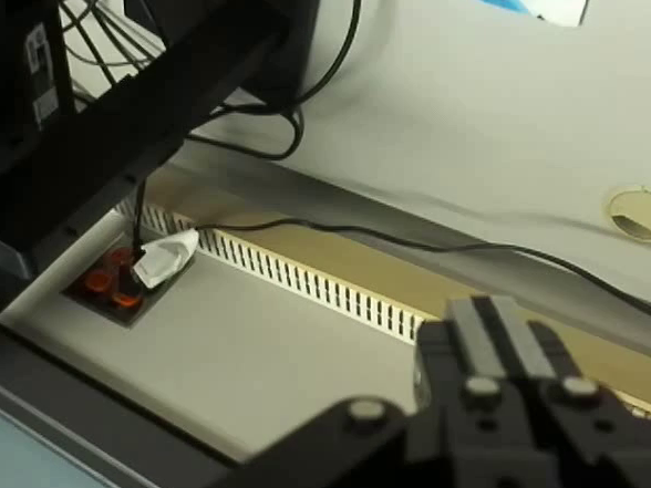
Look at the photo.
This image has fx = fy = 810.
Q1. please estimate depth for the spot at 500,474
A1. Approx. 0.099m

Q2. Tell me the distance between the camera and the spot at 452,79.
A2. Approx. 0.798m

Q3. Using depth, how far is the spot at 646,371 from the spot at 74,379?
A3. Approx. 0.594m

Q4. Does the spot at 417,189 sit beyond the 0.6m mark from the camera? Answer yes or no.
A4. Yes

